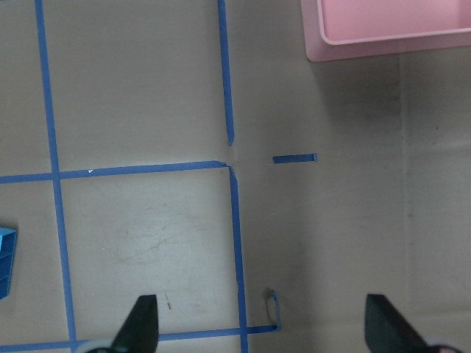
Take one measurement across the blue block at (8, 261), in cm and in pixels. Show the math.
Physical size ≈ 9.1 cm
Endpoints: (8, 229), (8, 293)
Size in pixels = 293 − 229 = 64 px
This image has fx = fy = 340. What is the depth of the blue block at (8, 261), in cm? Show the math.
Depth = focal length × physical size / size in pixels = 340 × 9.1 / 64 = 48.3 cm
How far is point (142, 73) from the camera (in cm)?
45.8
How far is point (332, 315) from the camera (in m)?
0.487
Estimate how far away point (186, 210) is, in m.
0.472
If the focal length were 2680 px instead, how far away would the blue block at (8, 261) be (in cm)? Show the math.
Depth = focal length × physical size / size in pixels = 2680 × 9.1 / 64 = 381.1 cm
